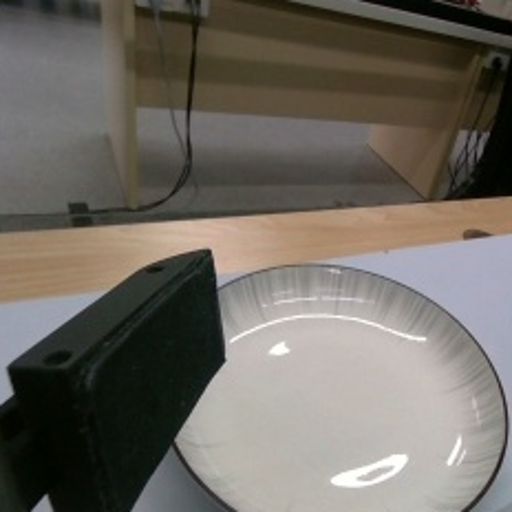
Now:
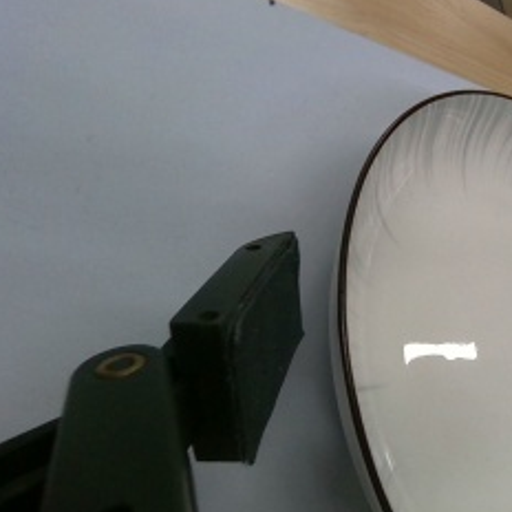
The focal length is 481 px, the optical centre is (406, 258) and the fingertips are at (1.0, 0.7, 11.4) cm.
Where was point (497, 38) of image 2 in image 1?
[311, 227]
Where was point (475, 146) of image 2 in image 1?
[264, 299]
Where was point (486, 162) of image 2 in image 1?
[278, 304]
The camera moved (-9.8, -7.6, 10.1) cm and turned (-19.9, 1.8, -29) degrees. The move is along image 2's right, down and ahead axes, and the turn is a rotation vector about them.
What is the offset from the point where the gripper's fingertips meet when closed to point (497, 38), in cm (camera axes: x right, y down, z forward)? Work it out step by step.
In image 1: (311, 227)
Lens distortion: small
Corrected for the turn = (311, 227) rotated by (19.9, -1.8, 29) degrees = (360, 1)
Shift in x = 360 - 497 = -137 px
Pixels from centre = 360 - 406 = -46 px
Depth = (focal length · move right - pixels from centre · move ahead) / shift = (481 · (-9.8) - (-46) · 10.1) / (-137) = (-4713.8 - (-464.6)) / (-137) = -4249.2 / (-137) = 31.0 cm
Right of the camera = (x - centre x) · depth / focal length = (497 - 406) · 31.0 / 481 = 5.9 cm
Down from the camera = (y - centre y) · depth / focal length = (38 - 258) · 31.0 / 481 = -14.2 cm
From the fingertips = (right, down, depth) - fingertips = (5.9, -14.2, 31.0) - (1.0, 0.7, 11.4) = (4.9, -14.9, 19.6) cm
Between the fingers? no
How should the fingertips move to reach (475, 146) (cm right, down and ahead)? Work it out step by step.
In image 1: (264, 299)
Lens distortion: small
Corrected for the turn = (264, 299) rotated by (19.9, -1.8, 29) degrees = (281, 51)
Shift in x = 281 - 475 = -194 px
Pixels from centre = 281 - 406 = -125 px
Depth = (focal length · move right - pixels from centre · move ahead) / shift = (481 · (-9.8) - (-125) · 10.1) / (-194) = (-4713.8 - (-1262.5)) / (-194) = -3451.3 / (-194) = 17.8 cm
Right of the camera = (x - centre x) · depth / focal length = (475 - 406) · 17.8 / 481 = 2.6 cm
Down from the camera = (y - centre y) · depth / focal length = (146 - 258) · 17.8 / 481 = -4.1 cm
From the fingertips = (right, down, depth) - fingertips = (2.6, -4.1, 17.8) - (1.0, 0.7, 11.4) = (1.6, -4.8, 6.4) cm
Between the fingers? no
